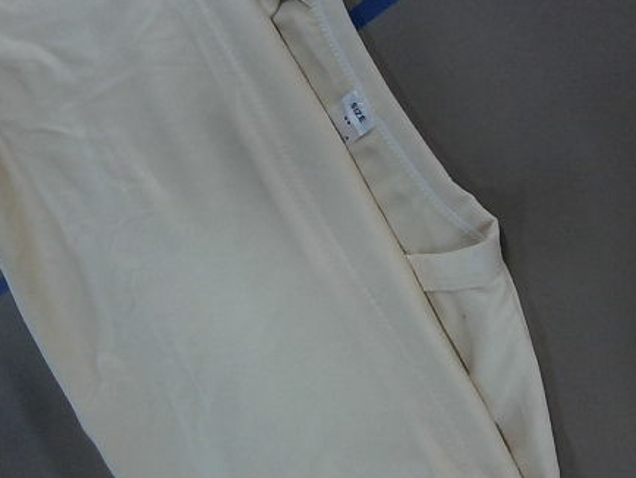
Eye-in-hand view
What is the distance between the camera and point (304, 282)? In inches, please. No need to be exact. 14
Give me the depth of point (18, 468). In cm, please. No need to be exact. 53
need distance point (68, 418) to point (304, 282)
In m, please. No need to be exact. 0.23
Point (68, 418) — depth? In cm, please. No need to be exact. 49
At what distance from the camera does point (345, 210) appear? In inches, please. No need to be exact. 13
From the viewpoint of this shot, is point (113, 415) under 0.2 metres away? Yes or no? No.
